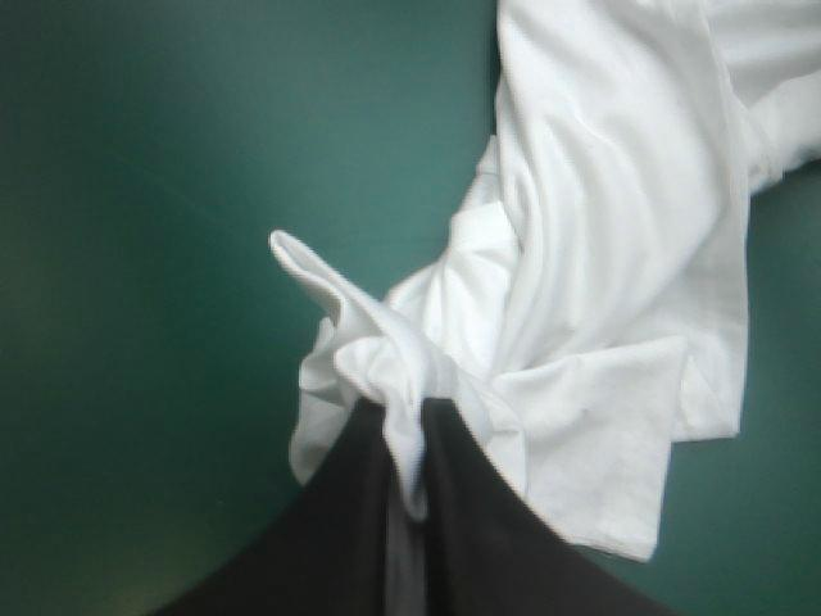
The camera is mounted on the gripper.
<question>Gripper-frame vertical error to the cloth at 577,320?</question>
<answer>5cm down</answer>
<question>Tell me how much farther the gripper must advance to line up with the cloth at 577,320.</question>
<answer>16cm</answer>
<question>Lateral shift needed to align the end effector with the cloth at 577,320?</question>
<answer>8cm right</answer>
